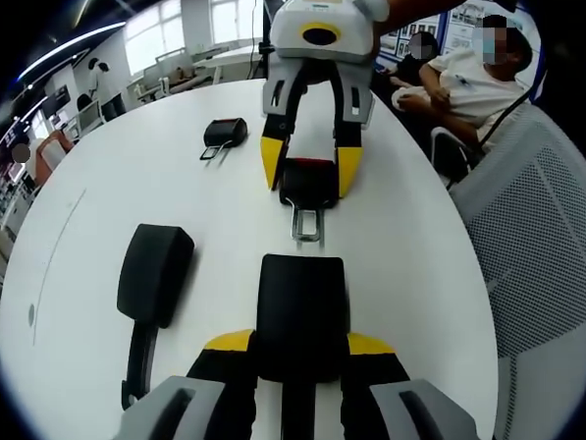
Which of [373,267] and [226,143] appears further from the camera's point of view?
[226,143]

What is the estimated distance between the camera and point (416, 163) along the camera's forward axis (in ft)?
0.79

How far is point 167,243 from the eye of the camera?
12.9 cm

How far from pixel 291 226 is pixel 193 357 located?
12.6 centimetres

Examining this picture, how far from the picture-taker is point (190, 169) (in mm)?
227

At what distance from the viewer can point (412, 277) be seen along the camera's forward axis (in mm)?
142

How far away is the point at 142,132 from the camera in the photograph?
0.34 meters

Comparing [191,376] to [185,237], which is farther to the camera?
[185,237]

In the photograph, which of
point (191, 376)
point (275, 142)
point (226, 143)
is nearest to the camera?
point (191, 376)

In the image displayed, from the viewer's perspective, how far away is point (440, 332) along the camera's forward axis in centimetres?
11.1

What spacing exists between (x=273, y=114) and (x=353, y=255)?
0.14 m

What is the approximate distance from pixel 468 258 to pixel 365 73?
20.1 centimetres

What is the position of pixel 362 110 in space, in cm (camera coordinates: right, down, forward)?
(6.1, -9.8, 16.0)

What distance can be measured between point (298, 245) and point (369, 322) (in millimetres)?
79

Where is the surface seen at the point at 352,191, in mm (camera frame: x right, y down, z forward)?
(59, -29, 200)

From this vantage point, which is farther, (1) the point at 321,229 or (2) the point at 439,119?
(2) the point at 439,119

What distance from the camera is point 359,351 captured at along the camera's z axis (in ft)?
0.26

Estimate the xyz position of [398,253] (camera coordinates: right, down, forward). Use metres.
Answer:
(0.087, 0.027, 0.155)

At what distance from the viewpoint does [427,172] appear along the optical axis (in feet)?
0.75

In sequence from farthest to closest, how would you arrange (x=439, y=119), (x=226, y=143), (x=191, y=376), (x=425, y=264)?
(x=439, y=119), (x=226, y=143), (x=425, y=264), (x=191, y=376)

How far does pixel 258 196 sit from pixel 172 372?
166 millimetres

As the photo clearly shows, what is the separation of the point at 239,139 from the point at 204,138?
48 millimetres

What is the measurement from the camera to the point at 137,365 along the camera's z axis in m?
0.09
